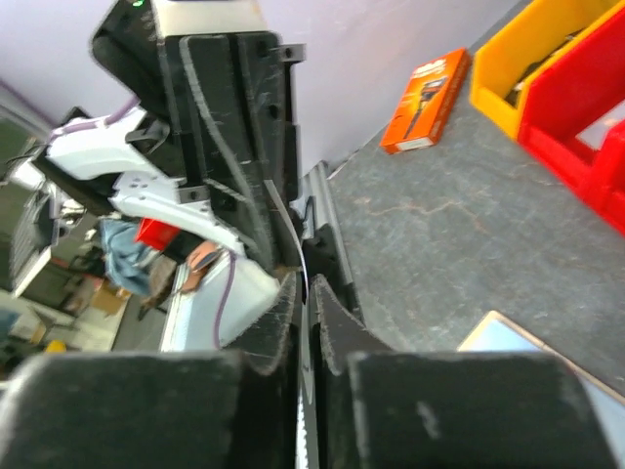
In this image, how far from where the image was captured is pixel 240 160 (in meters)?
0.19

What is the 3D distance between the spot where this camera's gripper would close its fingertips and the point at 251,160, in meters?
0.07

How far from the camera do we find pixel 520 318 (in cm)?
34.4

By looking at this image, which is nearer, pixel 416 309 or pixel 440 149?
pixel 416 309

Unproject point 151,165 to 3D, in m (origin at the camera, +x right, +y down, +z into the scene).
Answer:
(-0.147, -0.065, 0.352)

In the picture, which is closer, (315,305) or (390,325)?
(315,305)

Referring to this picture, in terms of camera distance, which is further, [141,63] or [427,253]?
[427,253]

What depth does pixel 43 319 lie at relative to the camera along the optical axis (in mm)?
4194

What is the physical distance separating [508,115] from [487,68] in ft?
0.28

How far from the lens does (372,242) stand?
55.5 centimetres

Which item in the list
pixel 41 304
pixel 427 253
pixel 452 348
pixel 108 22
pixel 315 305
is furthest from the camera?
pixel 41 304

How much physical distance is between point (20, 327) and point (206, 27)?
5.01m

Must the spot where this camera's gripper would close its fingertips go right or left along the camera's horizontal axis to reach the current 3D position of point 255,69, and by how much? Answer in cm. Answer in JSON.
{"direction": "left", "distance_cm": 2.6}

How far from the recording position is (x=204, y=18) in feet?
0.63

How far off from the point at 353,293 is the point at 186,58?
39.5 cm

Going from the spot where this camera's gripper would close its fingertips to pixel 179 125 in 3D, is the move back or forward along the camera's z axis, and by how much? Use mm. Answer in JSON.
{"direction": "forward", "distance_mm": 64}

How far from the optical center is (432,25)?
0.66 metres

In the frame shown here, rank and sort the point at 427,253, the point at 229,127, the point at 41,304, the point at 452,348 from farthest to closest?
the point at 41,304
the point at 427,253
the point at 452,348
the point at 229,127

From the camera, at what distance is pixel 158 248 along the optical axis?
1098 mm

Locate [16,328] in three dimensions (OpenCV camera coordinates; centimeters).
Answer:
(-311.5, 98.1, 400.0)

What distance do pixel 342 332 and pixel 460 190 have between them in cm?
44.0

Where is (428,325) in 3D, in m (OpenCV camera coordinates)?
(0.127, 0.098, 0.414)

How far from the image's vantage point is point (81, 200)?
0.50 metres

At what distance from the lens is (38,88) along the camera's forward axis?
677mm

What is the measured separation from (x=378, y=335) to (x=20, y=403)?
452 millimetres

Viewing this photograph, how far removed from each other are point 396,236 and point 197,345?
1.656 feet

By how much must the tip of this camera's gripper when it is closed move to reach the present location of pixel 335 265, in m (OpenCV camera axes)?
(0.039, 0.026, 0.424)
